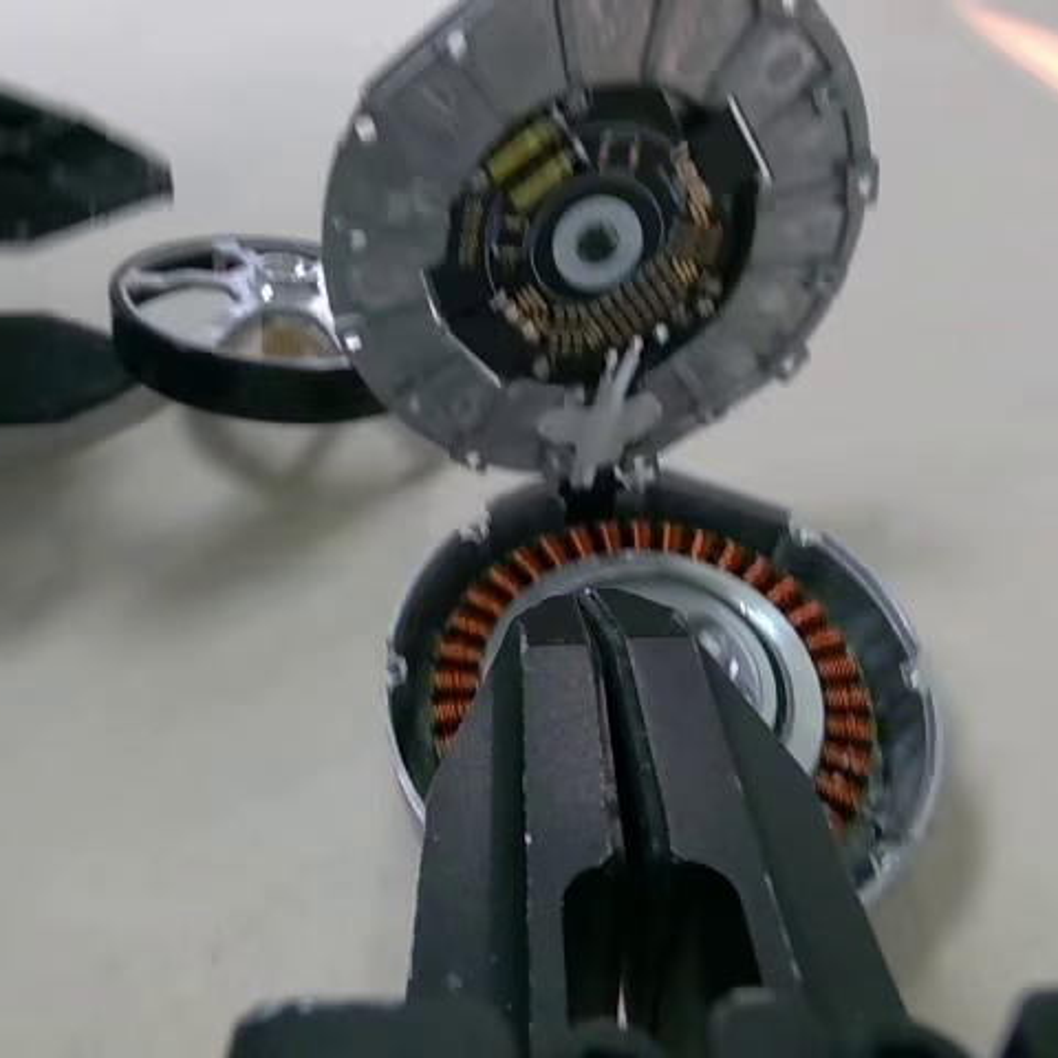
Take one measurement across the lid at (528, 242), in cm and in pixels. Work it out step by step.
True size ≈ 8.8 cm
Edges: (325, 242), (854, 242)
Size in pixels = 854 − 325 = 529 px
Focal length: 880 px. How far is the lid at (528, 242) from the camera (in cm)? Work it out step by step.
Distance from the camera = focal length × true size ÷ size in pixels = 880 × 8.8 ÷ 529 = 14.6 cm
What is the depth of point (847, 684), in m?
0.152
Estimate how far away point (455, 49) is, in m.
0.116
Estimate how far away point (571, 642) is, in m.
0.081
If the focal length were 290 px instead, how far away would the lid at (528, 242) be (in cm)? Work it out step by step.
Distance from the camera = focal length × true size ÷ size in pixels = 290 × 8.8 ÷ 529 = 4.8 cm
